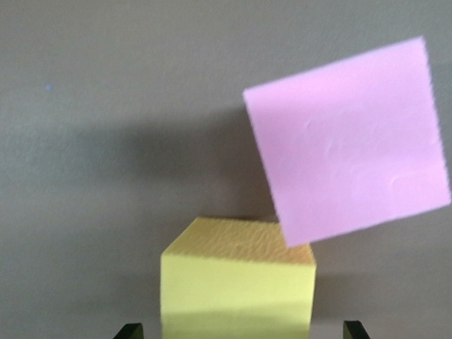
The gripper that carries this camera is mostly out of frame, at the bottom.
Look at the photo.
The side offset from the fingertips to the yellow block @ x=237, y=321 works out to 0.1 cm to the left.
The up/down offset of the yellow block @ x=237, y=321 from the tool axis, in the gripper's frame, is 1.7 cm up.
